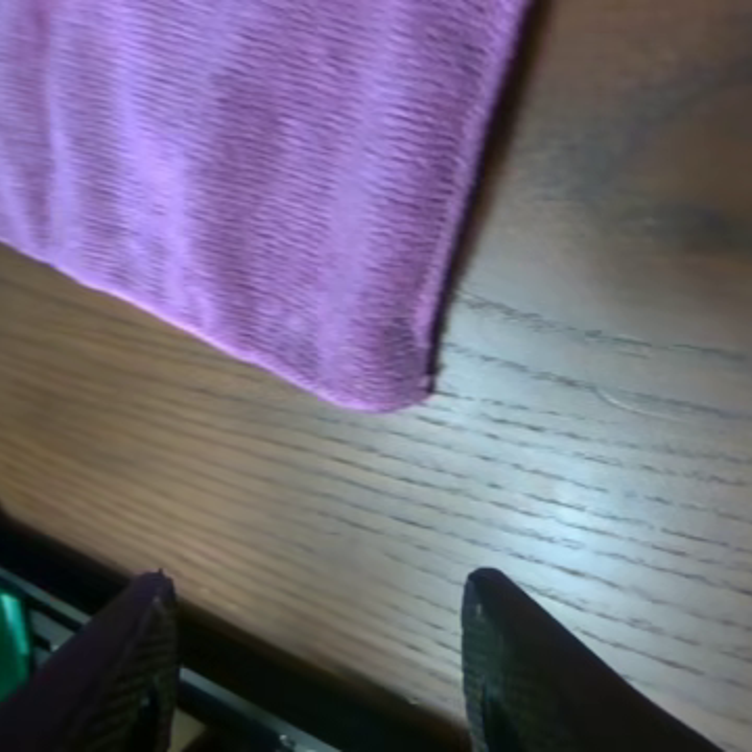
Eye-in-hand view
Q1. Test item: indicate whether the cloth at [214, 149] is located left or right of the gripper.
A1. left

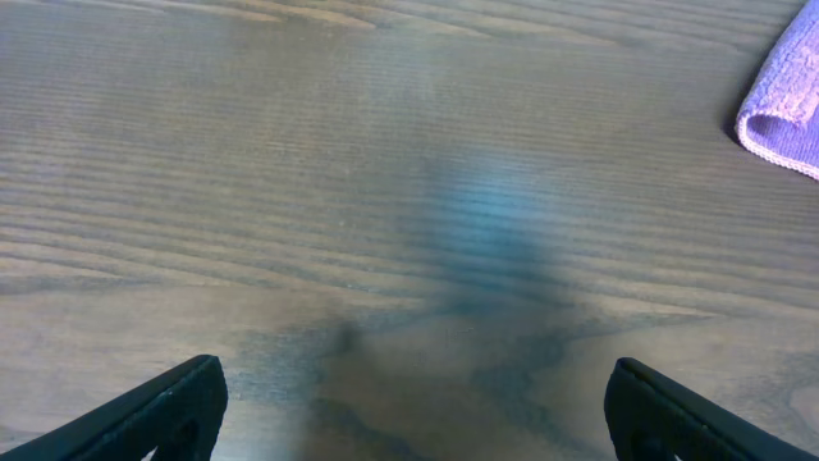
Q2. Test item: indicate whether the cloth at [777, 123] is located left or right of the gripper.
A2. right

